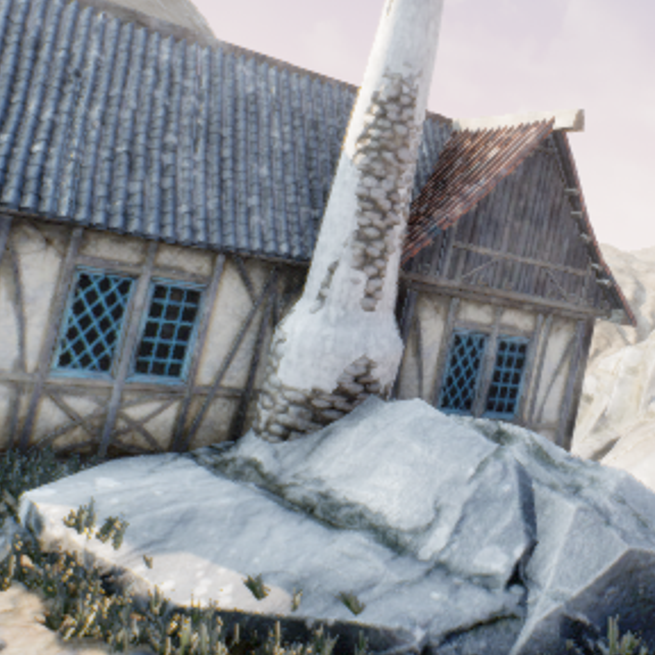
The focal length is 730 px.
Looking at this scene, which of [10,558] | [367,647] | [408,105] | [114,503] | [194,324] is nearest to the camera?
[367,647]

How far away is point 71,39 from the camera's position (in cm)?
1044

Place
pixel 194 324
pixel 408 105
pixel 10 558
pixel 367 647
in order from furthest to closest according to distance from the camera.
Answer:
pixel 194 324
pixel 408 105
pixel 10 558
pixel 367 647

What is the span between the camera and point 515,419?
1195 cm

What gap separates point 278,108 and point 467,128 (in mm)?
3579

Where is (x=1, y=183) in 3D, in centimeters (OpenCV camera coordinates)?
(-351, -169, 889)

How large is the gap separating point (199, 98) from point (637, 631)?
29.0 feet

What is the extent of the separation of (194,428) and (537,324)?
17.7 ft

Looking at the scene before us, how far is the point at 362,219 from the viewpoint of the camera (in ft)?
31.6

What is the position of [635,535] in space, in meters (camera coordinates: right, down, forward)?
(3.11, 2.08, 7.27)

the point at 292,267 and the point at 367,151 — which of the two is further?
the point at 292,267

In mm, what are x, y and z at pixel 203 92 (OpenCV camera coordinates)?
(-1790, -3537, 11027)

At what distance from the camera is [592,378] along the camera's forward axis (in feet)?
138

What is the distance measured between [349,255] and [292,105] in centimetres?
346

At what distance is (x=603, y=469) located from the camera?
8.10 metres

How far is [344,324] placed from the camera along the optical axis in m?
9.70

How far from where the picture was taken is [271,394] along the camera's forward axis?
32.7ft

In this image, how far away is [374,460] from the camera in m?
8.80

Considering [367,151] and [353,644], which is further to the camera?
[367,151]

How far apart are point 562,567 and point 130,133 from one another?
7.46 metres

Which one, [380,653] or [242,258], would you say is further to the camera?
[242,258]

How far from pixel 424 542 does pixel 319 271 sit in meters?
3.79

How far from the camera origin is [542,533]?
24.5ft
